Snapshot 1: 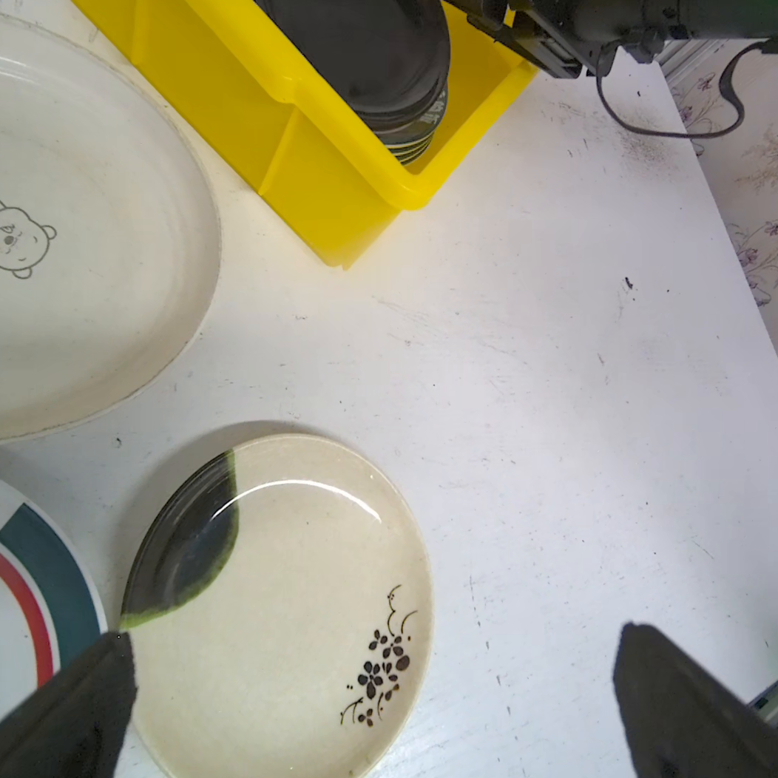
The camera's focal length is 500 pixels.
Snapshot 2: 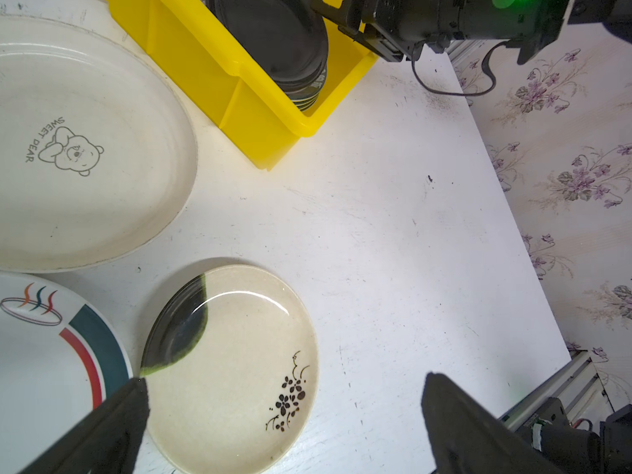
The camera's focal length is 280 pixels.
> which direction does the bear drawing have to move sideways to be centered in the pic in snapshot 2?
right
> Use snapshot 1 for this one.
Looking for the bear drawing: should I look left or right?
left
